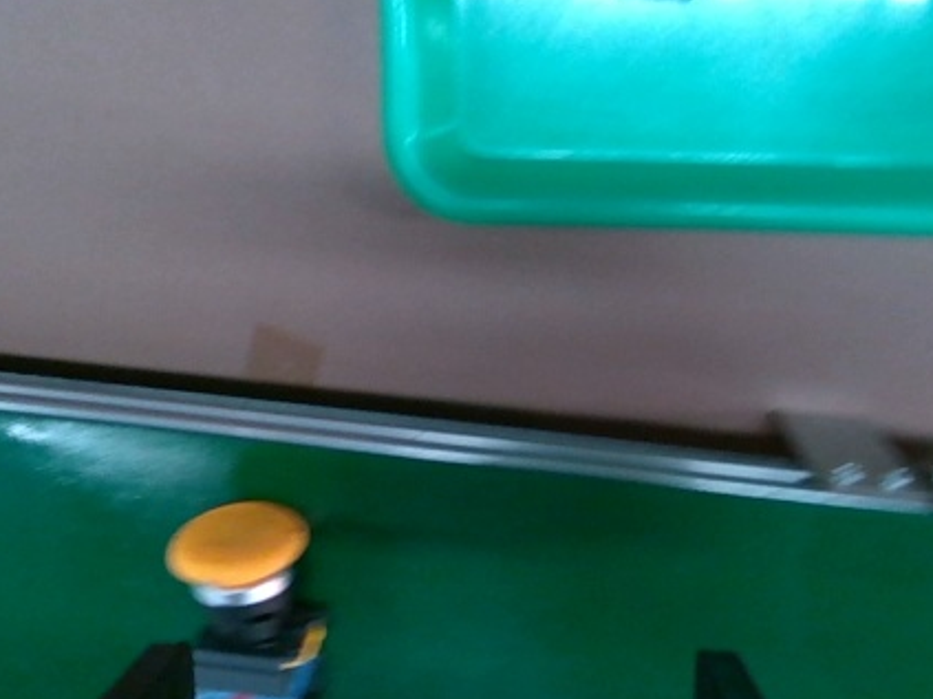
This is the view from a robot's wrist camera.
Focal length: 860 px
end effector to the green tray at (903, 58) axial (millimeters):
133
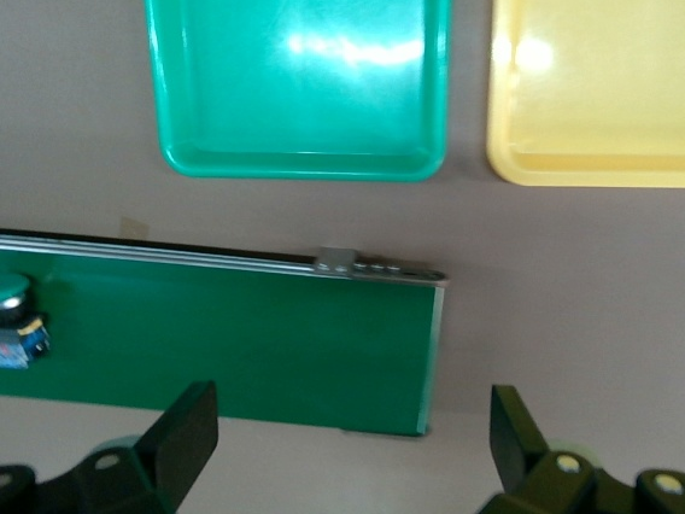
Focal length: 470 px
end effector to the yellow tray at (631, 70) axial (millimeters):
256
